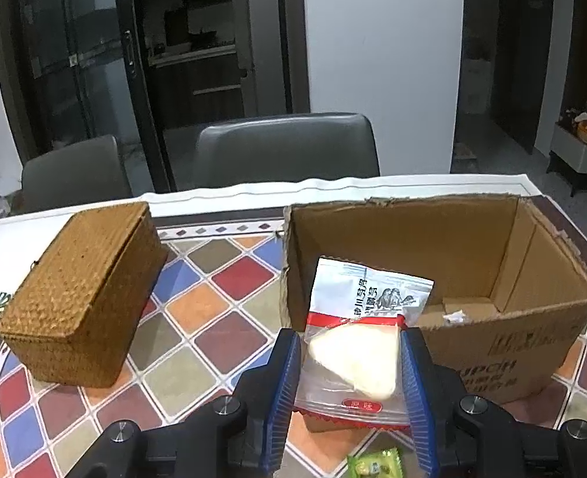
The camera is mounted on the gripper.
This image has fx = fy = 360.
The pale filling at x=359, y=353 lies at roughly 113 millimeters from the camera.
For the patterned diamond cloth at x=208, y=324 versus the closed woven basket at x=82, y=300, closer to the camera is the closed woven basket.
A straight line from the open cardboard box at x=540, y=341 to pixel x=319, y=47 would be 1251 millimeters long.
The distance from the patterned diamond cloth at x=208, y=324 to pixel x=135, y=385 is 118 millimeters.
